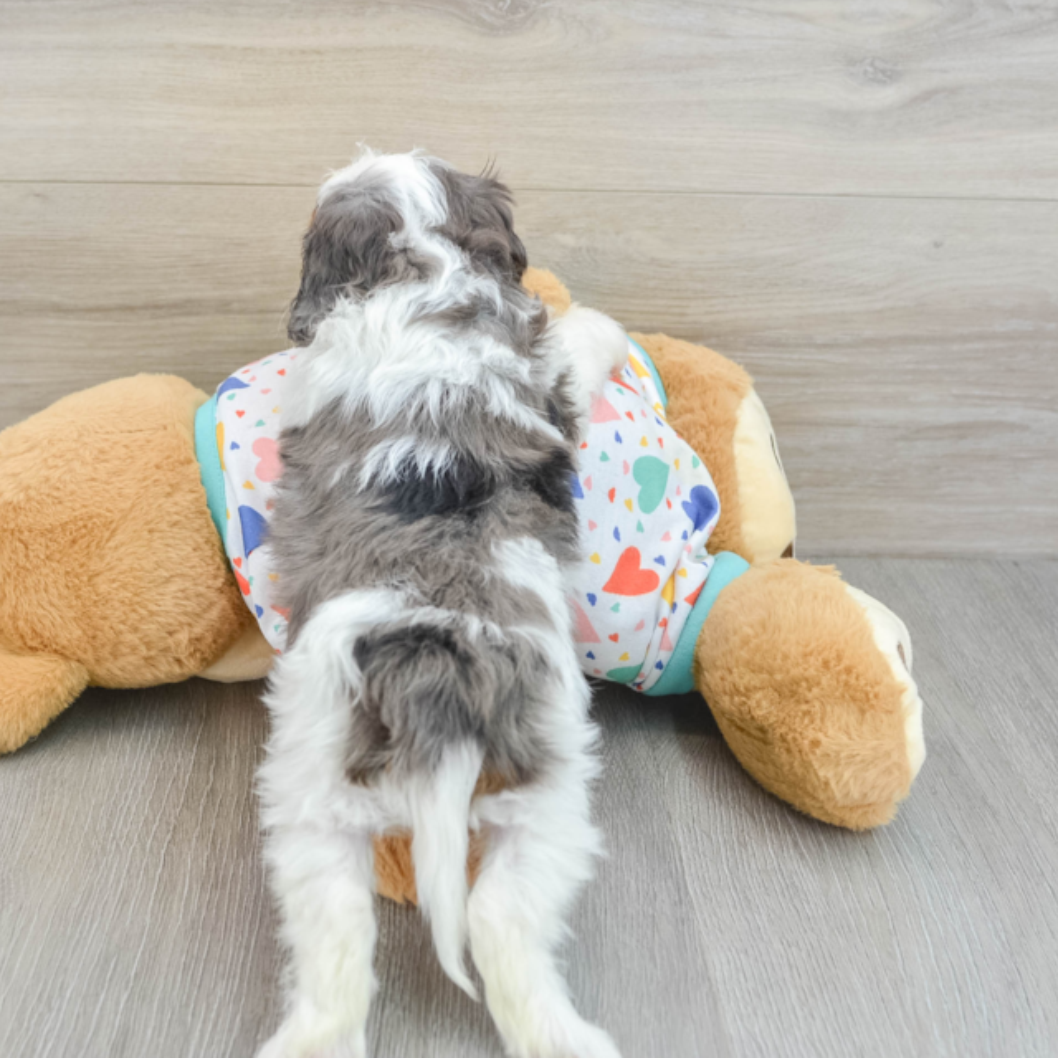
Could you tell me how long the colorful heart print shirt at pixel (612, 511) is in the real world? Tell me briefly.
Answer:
Probably 26.0 centimetres.
